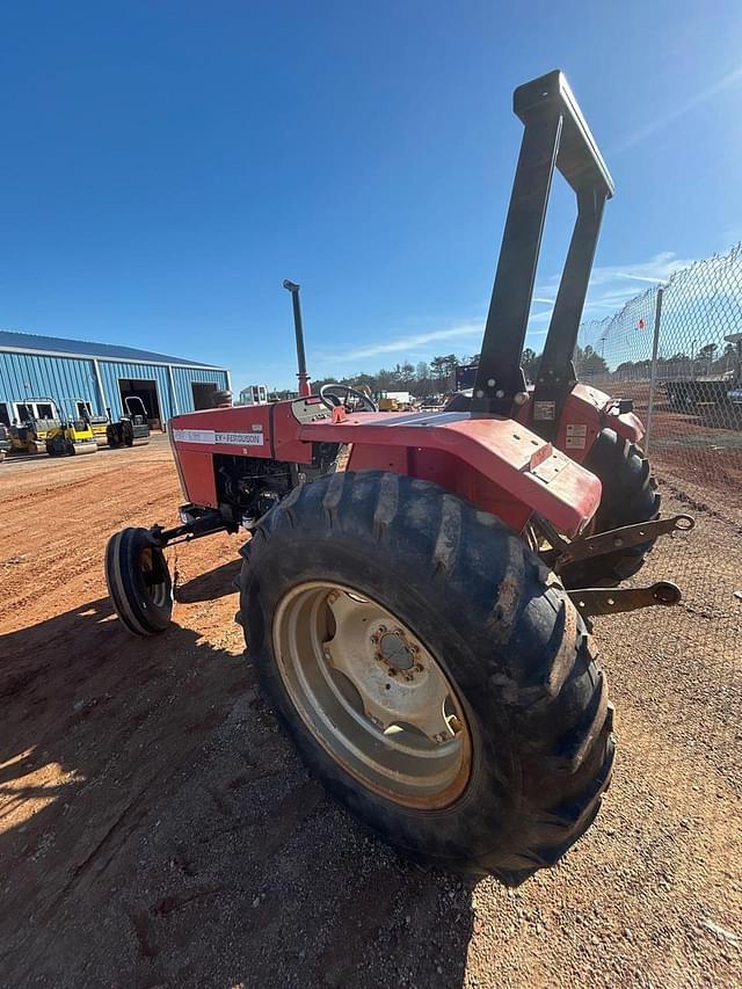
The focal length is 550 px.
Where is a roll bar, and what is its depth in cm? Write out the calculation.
Position in the image: (524, 244)
Endpoints: (507, 414), (566, 80)
Size in the image = sqrt((566 - 507)**2 + (414 - 80)**2) = 339 px
True size ~ 119.8 cm
Depth = focal length * true size / size in the image = 550 * 119.8 / 339 = 194.4 cm
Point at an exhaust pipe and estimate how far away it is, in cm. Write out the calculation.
Position in the image: (299, 337)
Endpoints: (292, 282), (305, 397)
Size in the image = sqrt((305 - 292)**2 + (397 - 282)**2) = 116 px
True size ~ 78.6 cm
Depth = focal length * true size / size in the image = 550 * 78.6 / 116 = 372.7 cm
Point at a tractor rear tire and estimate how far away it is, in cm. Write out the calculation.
Position in the image: (462, 638)
Endpoints: (295, 492), (569, 843)
Size in the image = sqrt((569 - 295)**2 + (843 - 492)**2) = 445 px
True size ~ 125.9 cm
Depth = focal length * true size / size in the image = 550 * 125.9 / 445 = 155.6 cm
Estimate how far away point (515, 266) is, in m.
1.873
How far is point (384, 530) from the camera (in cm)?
158.9
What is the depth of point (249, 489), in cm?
360.8
